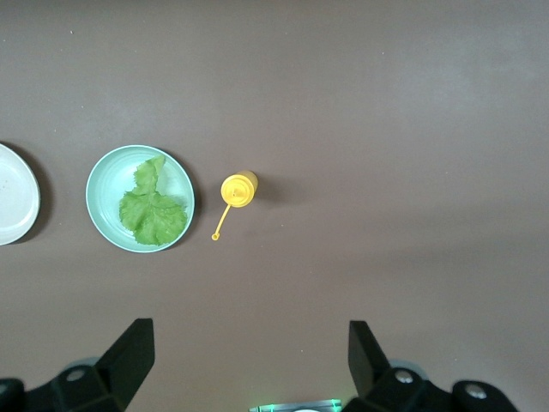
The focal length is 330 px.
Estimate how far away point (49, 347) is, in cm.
68.3
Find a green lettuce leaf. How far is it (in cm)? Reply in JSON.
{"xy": [149, 214], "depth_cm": 61.6}
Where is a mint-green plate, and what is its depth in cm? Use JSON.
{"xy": [111, 176], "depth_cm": 61.2}
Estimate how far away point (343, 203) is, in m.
0.625
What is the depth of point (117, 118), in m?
0.602
